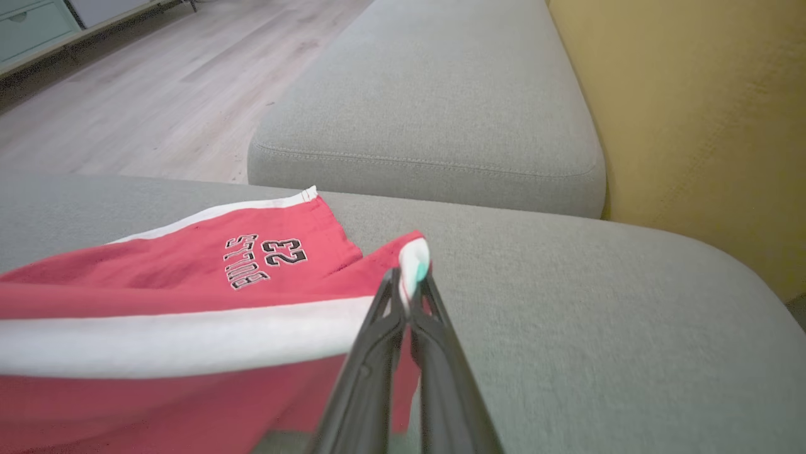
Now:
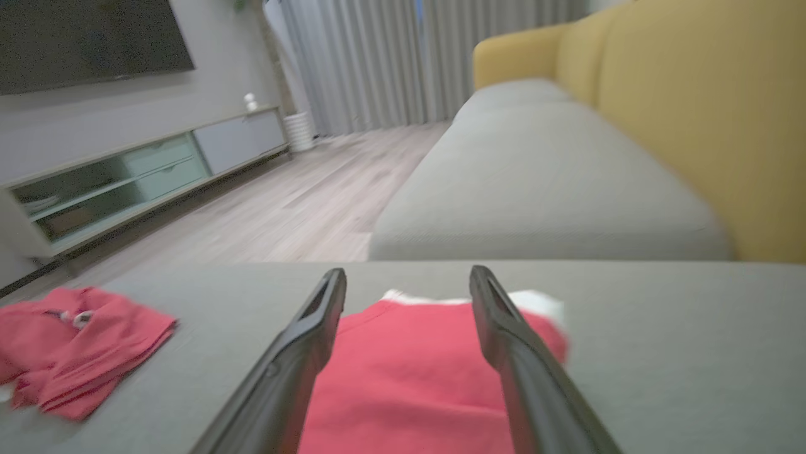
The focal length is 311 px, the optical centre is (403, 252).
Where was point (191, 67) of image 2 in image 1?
out of view
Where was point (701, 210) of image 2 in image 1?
[589, 152]
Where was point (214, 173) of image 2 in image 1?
[86, 25]
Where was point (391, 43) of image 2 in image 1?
out of view
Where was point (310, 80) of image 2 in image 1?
out of view
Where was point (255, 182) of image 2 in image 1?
[148, 40]
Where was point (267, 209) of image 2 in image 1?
[161, 81]
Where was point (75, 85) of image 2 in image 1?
out of view
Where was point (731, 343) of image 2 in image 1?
[526, 322]
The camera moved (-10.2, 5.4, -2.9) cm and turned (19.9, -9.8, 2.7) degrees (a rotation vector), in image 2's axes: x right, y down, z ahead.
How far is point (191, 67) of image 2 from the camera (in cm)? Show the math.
Same point in image 1: out of view, so can't triangulate
Estimated depth ≈ 224.6 cm
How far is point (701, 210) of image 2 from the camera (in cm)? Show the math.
Same point in image 1: (589, 152)
Lens distortion: too large to triangulate
Estimated depth ≈ 43.6 cm
